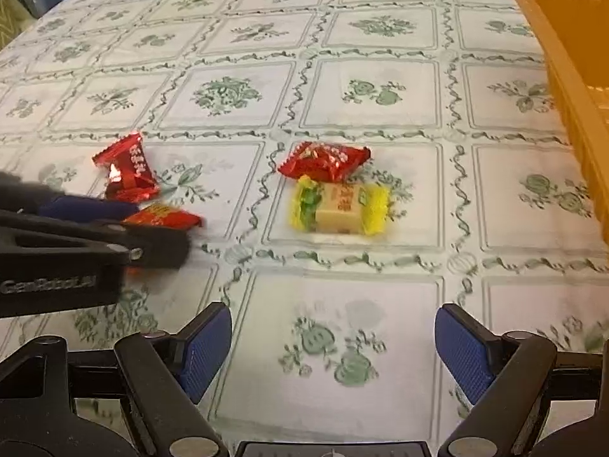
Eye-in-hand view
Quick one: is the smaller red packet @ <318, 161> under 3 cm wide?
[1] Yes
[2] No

1

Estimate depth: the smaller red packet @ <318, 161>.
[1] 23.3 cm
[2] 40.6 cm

1

